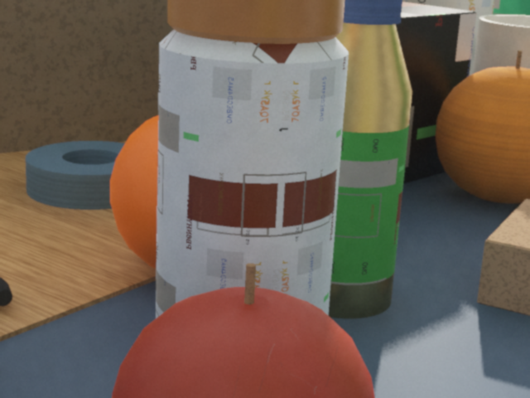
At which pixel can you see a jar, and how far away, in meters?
(249, 147), 0.274 meters

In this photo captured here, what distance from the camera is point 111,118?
61.2cm

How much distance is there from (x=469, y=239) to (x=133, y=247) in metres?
0.184

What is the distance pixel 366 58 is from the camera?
349mm

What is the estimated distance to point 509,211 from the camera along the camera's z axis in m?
0.523

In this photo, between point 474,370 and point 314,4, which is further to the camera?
point 474,370

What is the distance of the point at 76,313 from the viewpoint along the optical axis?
369mm

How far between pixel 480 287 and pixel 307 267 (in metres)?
0.128

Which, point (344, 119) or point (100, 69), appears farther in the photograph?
point (100, 69)

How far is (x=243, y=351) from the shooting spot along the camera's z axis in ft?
0.707

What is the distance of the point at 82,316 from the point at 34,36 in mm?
260

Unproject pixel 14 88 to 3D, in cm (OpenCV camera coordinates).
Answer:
(-15.6, -6.9, 57.2)

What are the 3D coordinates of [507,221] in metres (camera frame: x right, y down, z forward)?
(0.108, 0.010, 0.412)

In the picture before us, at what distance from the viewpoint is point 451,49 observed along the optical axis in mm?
557

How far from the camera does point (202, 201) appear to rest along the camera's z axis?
282 millimetres

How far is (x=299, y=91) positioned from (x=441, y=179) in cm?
32.4

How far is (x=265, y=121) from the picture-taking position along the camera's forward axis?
27.2cm

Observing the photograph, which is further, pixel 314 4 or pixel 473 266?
pixel 473 266
